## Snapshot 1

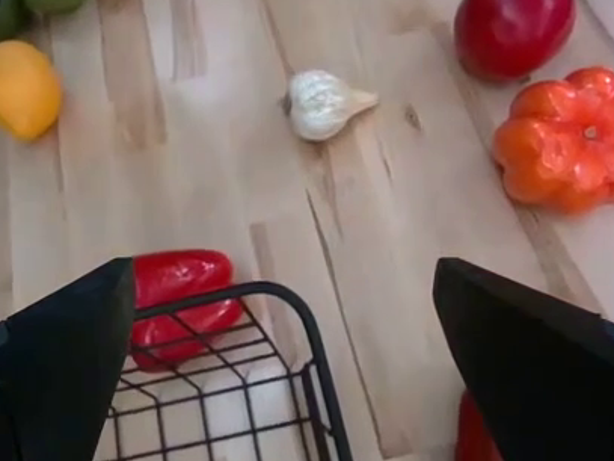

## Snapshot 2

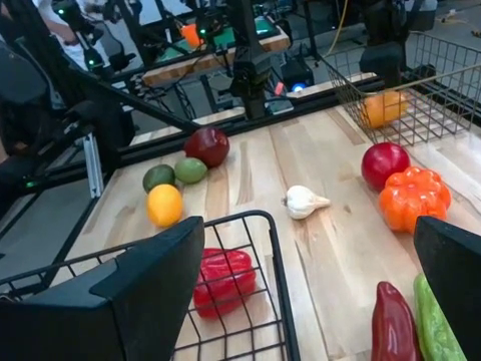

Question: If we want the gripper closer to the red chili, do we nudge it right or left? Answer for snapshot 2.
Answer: right

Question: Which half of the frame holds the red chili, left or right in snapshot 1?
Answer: left

